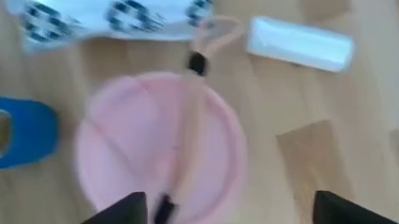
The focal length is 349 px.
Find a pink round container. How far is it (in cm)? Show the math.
Pixel: (162, 153)
Opposite edges: (86, 119), (239, 187)
Size in pixels = √((239 - 86)² + (187 - 119)²) = 167 px
Actual size ≈ 8.8 cm
Distance from the camera = focal length · actual size / size in pixels = 349 · 8.8 / 167 = 18.4 cm
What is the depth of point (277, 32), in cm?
24.7
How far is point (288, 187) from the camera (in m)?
0.276
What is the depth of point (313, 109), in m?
0.274
